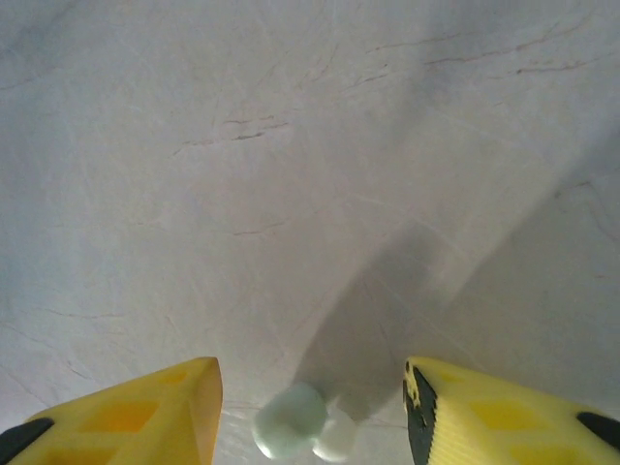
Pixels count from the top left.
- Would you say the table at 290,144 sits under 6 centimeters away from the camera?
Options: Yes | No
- No
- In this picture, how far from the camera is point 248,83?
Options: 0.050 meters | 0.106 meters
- 0.106 meters
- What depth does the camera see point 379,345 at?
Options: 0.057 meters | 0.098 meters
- 0.098 meters
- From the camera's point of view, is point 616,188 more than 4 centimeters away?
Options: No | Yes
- Yes
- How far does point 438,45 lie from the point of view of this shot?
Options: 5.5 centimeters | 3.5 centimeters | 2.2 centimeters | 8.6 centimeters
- 8.6 centimeters
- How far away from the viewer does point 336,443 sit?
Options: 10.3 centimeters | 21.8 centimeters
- 10.3 centimeters
